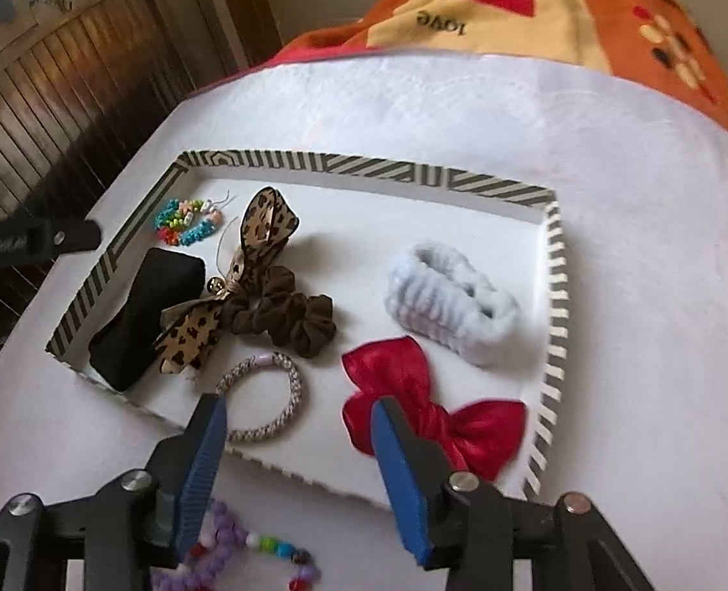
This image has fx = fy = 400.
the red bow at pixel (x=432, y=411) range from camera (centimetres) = 19.7
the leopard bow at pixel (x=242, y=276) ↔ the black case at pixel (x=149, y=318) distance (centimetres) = 7.0
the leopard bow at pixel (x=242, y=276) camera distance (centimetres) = 25.7
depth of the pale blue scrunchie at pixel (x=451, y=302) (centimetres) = 20.5
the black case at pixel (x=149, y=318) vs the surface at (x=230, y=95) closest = black case at pixel (x=149, y=318)
